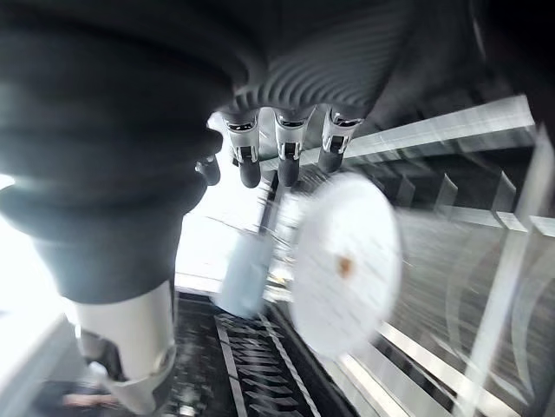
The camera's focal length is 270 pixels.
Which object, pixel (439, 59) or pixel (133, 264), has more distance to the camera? pixel (439, 59)
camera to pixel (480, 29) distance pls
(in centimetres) roughly 7.0 cm
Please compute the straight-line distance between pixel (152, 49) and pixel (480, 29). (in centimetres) roughly 8.1 cm
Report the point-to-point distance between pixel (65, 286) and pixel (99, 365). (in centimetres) roughly 2.1 cm
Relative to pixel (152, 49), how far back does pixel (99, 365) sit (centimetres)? roughly 2.1 cm
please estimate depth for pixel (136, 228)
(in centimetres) roughly 6.3 cm
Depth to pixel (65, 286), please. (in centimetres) roughly 6.7 cm
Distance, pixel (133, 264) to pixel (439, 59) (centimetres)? roughly 18.7 cm
